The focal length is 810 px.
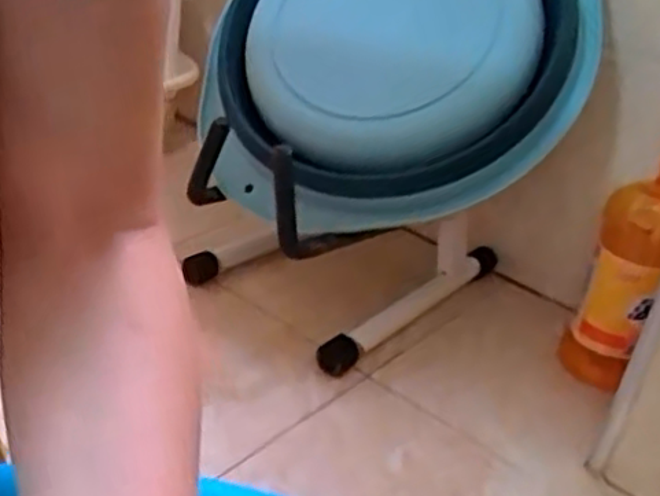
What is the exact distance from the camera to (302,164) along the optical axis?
2.352 ft

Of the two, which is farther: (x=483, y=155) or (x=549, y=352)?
(x=549, y=352)

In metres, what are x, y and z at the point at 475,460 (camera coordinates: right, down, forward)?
(0.123, 0.181, 0.699)

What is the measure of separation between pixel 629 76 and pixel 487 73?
0.560 feet

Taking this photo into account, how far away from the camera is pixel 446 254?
90.3cm

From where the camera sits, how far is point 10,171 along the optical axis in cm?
31.1

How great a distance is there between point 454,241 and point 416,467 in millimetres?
303

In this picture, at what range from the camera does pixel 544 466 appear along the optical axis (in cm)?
69.8

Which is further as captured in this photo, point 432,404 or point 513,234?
point 513,234

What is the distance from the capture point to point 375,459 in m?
0.682

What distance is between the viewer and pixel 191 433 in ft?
1.039

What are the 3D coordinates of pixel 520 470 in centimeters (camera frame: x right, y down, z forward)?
(16.0, 18.7, 69.4)

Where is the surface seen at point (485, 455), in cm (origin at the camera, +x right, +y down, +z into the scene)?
(13.3, 17.8, 70.6)

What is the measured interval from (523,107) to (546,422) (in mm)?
285

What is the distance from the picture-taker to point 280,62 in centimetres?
77.0

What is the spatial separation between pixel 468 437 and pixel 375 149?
266 millimetres

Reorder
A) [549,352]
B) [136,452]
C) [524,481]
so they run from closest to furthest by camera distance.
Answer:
[136,452], [524,481], [549,352]

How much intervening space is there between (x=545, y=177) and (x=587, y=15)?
21.8cm

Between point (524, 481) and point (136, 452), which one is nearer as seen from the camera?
point (136, 452)

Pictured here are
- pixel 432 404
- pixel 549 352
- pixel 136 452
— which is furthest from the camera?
pixel 549 352

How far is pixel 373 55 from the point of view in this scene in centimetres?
76.0

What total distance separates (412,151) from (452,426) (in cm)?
24.7

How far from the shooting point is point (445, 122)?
28.08 inches
